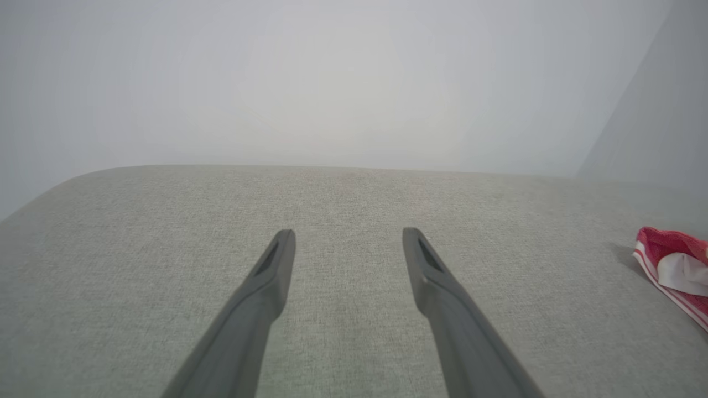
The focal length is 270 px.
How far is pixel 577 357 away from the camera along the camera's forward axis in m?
0.18

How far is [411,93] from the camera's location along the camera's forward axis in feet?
1.74

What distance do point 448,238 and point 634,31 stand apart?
0.64 meters

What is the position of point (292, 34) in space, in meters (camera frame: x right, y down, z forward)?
(-0.104, -0.264, 0.458)

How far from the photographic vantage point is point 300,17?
1.464 feet

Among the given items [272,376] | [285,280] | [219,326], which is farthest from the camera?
[272,376]

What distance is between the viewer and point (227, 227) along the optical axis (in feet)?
0.88

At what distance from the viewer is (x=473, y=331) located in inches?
2.45

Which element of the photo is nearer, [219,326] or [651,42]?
[219,326]

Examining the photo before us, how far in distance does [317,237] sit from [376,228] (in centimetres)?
6.0

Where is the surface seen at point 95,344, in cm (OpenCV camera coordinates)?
(-16.9, 10.1, 16.7)

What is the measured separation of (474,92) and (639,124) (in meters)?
0.45

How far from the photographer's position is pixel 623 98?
22.88 inches

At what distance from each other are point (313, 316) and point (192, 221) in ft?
0.56

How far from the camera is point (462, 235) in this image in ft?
0.91

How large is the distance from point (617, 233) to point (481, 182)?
0.528ft

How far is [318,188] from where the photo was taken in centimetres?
34.2

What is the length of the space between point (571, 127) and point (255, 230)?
0.71 m

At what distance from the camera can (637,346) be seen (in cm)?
18.7

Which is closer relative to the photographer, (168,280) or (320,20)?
(168,280)

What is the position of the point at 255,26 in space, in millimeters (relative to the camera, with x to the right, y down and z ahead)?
(-164, -271, 447)

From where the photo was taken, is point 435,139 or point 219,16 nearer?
point 219,16

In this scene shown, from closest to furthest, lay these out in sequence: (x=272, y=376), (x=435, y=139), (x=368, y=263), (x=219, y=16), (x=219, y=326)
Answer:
(x=219, y=326) < (x=272, y=376) < (x=368, y=263) < (x=219, y=16) < (x=435, y=139)
